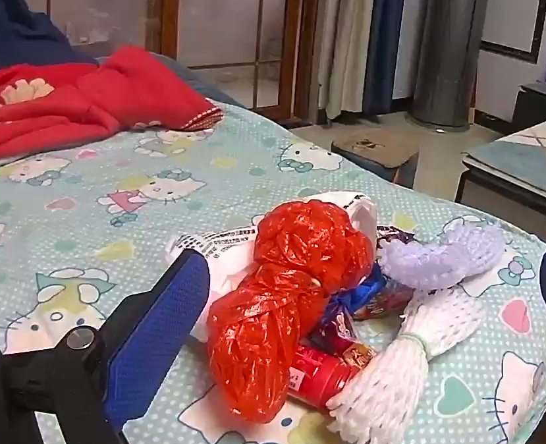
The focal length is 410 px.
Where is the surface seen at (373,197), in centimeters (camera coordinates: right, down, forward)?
(11.4, -2.8, 45.5)

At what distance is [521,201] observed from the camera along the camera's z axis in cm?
82.1

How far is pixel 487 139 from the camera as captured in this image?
2235mm

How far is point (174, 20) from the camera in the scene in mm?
1723

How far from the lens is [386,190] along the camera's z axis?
18.45 inches

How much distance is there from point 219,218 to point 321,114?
2.017m

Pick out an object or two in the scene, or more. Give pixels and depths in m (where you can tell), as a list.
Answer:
- pale blue cartoon-cat quilt (40,225): 0.374 m
- white foam fruit net (404,377)
- crumpled red plastic bag (284,305): 0.215 m
- lilac foam fruit net (442,252)
- small red bottle (320,373): 0.223 m

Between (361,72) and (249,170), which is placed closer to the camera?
(249,170)

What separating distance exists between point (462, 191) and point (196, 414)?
93.0 centimetres

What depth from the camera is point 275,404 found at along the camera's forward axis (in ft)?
0.618

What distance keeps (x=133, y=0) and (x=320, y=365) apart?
1889 millimetres

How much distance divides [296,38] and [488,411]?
2266mm

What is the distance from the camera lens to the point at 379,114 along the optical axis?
8.134ft

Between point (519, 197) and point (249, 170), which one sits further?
point (519, 197)

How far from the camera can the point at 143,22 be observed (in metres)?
1.699

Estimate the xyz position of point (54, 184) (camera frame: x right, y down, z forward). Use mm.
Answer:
(-270, -32, 446)

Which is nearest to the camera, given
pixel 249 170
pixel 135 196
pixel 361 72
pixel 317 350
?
pixel 317 350

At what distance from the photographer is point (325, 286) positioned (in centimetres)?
23.3
